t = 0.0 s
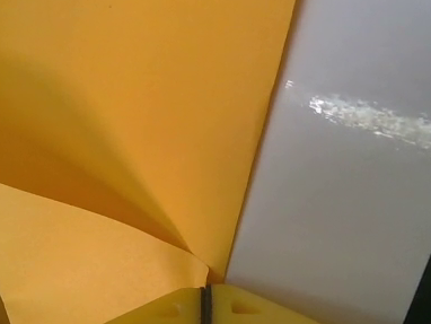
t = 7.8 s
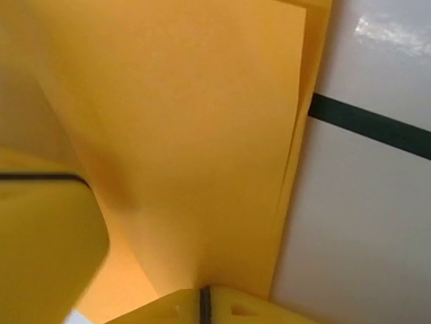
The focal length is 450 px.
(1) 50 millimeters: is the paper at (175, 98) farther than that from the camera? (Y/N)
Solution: Y.
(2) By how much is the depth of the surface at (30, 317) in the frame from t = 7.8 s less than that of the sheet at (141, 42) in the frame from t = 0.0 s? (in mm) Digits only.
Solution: 32
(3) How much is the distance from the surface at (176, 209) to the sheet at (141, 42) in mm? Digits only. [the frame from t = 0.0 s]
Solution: 39
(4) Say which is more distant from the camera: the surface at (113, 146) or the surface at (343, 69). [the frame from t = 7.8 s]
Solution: surface at (113, 146)
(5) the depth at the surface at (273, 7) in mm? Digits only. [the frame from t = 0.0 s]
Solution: 83
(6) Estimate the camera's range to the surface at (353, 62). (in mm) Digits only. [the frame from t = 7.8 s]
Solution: 69
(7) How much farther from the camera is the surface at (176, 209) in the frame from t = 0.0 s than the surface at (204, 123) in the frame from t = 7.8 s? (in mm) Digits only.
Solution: 21
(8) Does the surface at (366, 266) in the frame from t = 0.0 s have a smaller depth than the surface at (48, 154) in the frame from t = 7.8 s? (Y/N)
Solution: Y.
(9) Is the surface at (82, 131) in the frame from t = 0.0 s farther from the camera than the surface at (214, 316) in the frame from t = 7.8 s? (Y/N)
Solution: Y.
